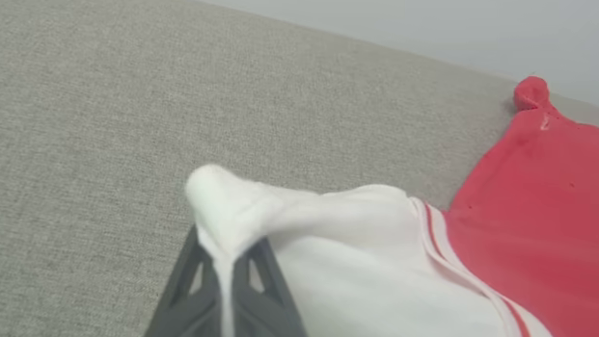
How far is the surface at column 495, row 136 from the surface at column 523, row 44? 37 cm
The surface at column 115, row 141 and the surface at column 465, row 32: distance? 55 cm
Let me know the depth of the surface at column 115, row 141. 23 cm
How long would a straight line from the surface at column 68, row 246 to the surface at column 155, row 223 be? 4 cm
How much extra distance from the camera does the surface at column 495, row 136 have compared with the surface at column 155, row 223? 15 cm
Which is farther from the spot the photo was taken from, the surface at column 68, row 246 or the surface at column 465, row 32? the surface at column 465, row 32
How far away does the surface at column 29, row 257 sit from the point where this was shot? 17 cm
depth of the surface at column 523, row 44 66 cm
